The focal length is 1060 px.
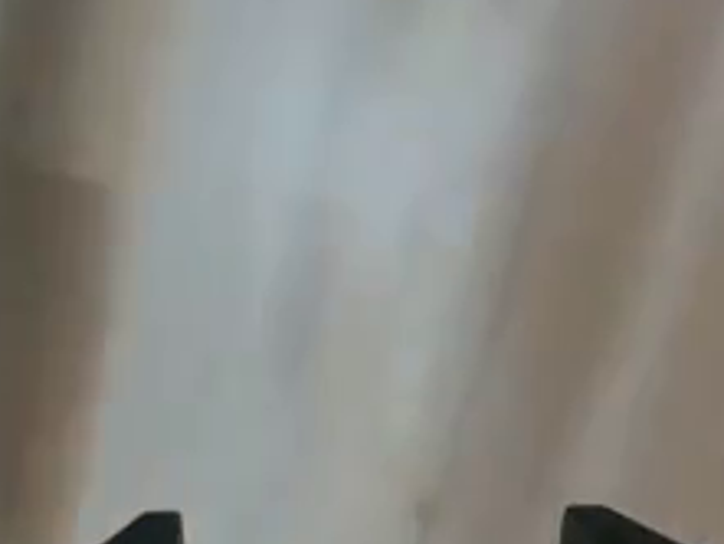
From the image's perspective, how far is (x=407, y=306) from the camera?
0.887ft

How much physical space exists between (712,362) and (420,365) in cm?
6.9

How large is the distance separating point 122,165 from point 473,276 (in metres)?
0.096

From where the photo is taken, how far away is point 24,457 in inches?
11.69

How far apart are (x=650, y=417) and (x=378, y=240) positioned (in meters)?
0.079

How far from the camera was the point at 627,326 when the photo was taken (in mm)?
261

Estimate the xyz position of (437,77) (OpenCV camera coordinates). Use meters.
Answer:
(0.017, -0.046, 0.262)

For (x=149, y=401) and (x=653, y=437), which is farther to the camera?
(x=149, y=401)

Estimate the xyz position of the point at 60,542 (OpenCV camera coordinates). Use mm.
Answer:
(-88, 79, 299)

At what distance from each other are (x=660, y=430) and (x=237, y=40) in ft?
0.465

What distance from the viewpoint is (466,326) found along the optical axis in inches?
10.57

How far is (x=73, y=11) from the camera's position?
27.7cm

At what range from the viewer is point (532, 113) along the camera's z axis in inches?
10.19

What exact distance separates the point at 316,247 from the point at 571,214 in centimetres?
6.3

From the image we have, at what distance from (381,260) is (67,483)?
0.112m

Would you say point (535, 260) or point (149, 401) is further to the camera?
point (149, 401)

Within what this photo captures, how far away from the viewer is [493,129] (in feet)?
0.857

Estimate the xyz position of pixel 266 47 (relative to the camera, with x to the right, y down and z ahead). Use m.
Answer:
(-0.024, -0.055, 0.269)

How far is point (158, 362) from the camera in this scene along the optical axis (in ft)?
0.936

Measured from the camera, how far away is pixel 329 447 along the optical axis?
279 mm

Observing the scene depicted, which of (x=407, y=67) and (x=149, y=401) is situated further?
(x=149, y=401)
